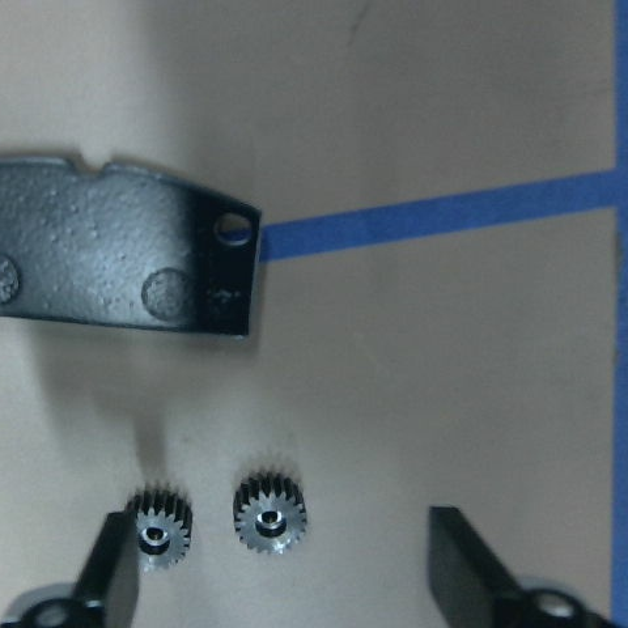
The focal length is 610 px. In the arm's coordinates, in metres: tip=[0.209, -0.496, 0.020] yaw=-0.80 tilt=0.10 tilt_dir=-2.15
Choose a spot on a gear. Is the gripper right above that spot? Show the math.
Gear: pixel (270, 506)
Where the gripper would land: (273, 490)
Error right in the image ≈ -0.001 m
Error up in the image ≈ -0.005 m
Image right, in the arm's axes = (cos(yaw), sin(yaw)) = (cos(-0.80), sin(-0.80)) = (0.697, -0.717)
Image up, in the arm's axes = (-sin(yaw), cos(yaw)) = (0.717, 0.697)
Move = error right × image right + error up × image up = -0.001 × (0.697, -0.717) + (-0.005) × (0.717, 0.697) = (-0.004, -0.003) m
Goal = tip + move = (0.209, -0.496) + (-0.004, -0.003) = (0.205, -0.499) m
Length of the move = √((-0.004)² + (-0.003)²) = 0.005 m
Lined up (within 0.02 m)? 0.005 < 0.02, so yes
